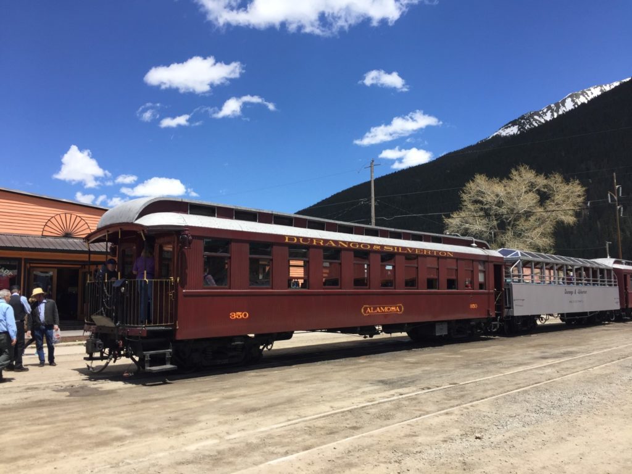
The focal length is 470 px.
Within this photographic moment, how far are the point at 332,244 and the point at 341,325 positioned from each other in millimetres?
2094

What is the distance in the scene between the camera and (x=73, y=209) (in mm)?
18609

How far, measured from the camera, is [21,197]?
17.4m

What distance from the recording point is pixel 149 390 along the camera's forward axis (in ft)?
26.8

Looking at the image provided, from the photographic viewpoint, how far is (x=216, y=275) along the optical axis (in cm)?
973

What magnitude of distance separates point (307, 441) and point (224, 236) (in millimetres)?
5397

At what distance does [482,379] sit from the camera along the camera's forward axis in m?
9.10

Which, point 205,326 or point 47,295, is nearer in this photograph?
point 205,326

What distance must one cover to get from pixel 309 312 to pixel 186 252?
3492 millimetres

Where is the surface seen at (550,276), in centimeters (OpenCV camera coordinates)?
(1057, 179, 2112)

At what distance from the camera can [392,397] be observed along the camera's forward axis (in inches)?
295

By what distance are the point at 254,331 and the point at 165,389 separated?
2.43 meters

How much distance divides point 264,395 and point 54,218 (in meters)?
14.2

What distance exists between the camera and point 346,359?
39.9 feet

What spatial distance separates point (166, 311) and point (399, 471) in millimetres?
6107

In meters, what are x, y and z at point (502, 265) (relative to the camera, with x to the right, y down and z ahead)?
(7.30, 1.12, 18.34)

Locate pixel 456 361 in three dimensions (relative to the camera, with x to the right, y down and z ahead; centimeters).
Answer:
(345, 307, 1154)

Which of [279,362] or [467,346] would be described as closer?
[279,362]

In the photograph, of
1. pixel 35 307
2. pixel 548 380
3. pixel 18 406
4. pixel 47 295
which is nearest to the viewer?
pixel 18 406

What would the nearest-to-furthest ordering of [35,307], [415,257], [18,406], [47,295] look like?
[18,406] → [35,307] → [415,257] → [47,295]

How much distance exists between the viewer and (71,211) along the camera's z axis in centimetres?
1856

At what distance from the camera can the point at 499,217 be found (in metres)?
41.8
